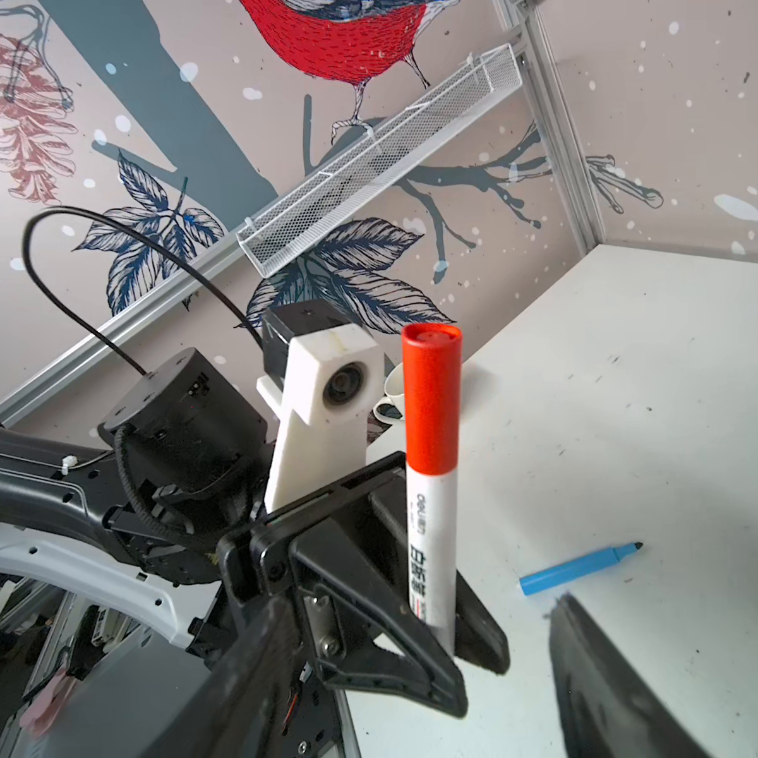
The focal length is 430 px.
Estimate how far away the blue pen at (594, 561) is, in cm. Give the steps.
Actual size ~ 11.9 cm
Endpoints: (521, 588), (642, 544)
Size in pixels = sqrt((642 - 521)**2 + (588 - 544)**2) = 129 px
Depth = focal length * actual size / size in pixels = 430 * 11.9 / 129 = 39.7 cm
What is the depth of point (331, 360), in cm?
15.1
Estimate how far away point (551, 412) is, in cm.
57.3
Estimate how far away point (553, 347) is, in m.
0.663
